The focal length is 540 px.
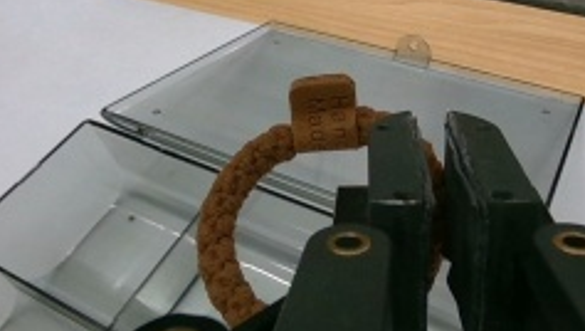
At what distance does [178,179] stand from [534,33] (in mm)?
228

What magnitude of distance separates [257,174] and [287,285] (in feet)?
0.402

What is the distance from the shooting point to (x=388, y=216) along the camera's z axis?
7.3cm

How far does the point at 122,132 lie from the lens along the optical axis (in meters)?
0.229

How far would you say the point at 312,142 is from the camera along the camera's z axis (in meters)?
0.099

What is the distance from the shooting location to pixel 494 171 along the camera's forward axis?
7.7 centimetres

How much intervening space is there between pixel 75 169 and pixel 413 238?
19.6 centimetres

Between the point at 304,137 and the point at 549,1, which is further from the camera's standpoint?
the point at 549,1

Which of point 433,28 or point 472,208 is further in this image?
point 433,28

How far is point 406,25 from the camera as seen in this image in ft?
1.117

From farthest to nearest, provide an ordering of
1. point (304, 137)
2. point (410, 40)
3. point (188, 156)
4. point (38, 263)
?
point (410, 40)
point (38, 263)
point (188, 156)
point (304, 137)

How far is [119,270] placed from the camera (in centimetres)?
24.1

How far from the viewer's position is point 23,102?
330mm

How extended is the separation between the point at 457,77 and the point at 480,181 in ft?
0.658

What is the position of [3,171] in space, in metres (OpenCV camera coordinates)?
(-0.142, 0.002, 0.296)

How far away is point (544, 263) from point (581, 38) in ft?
0.964

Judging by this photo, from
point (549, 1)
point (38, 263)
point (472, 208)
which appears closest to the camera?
point (472, 208)

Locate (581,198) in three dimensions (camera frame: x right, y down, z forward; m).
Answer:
(0.121, 0.015, 0.211)

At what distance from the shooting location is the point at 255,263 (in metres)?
0.225

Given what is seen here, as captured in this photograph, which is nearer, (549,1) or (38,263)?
(38,263)

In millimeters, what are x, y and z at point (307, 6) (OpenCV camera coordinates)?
(11, -113, 376)

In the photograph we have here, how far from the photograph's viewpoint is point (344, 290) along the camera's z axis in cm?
6.0

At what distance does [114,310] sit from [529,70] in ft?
0.794
